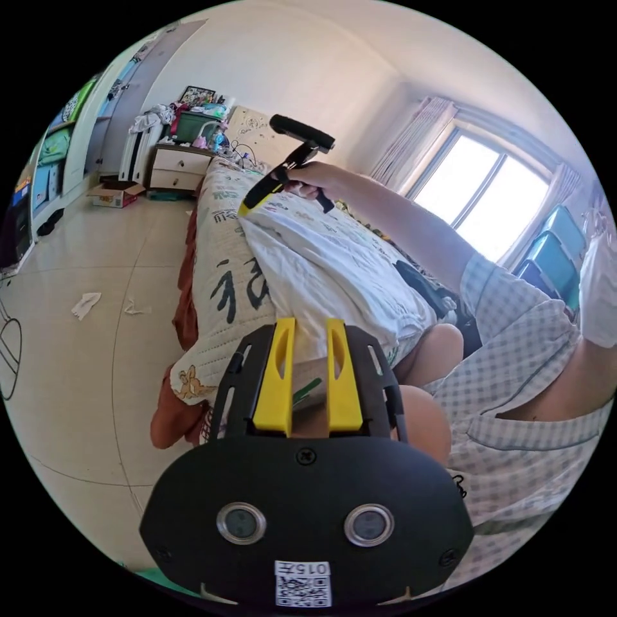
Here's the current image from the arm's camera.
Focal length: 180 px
the depth at the surface at (336, 223) in centimetres? Tell me briefly.
The surface at (336, 223) sits about 76.0 centimeters away.
What distance is the surface at (418, 187) from the camera at in centimetres? Tell me briefly.
Looks like 185.1 centimeters.
I'd like the distance from the camera to the surface at (396, 161). (in centimetres) Tell me briefly.
It's about 174.8 centimeters away.
Find which of the surface at (274, 433) and the surface at (348, 225) lies farther from the camera. Tell me briefly.
My answer is the surface at (348, 225).
